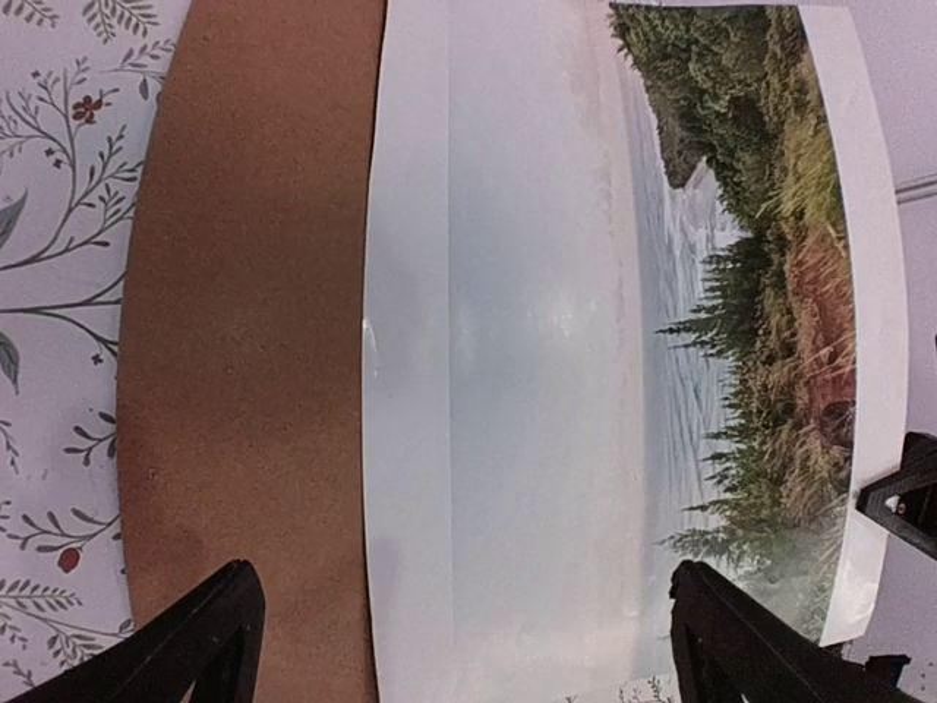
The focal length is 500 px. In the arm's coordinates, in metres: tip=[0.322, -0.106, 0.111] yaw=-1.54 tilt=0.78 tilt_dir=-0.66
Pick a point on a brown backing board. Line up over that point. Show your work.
Brown backing board: pixel (239, 384)
Going straight down, the gripper lands at: (322, 507)
Error right in the image ~ -0.033 m
Error up in the image ~ 0.047 m
Image right, in the arm's axes = (cos(yaw), sin(yaw)) = (cos(-1.54), sin(-1.54)) = (0.031, -1.000)
Image up, in the arm's axes = (-sin(yaw), cos(yaw)) = (1.000, 0.031)
Move = error right * image right + error up * image up = -0.033 * (0.031, -1.000) + 0.047 * (1.000, 0.031) = (0.046, 0.034) m
New position = tip + move = (0.322, -0.106) + (0.046, 0.034) = (0.368, -0.072) m
Length of the move = sqrt(0.046**2 + 0.034**2) = 0.057 m
Already lined up (within 0.02 m)? 0.057 >= 0.02, so no
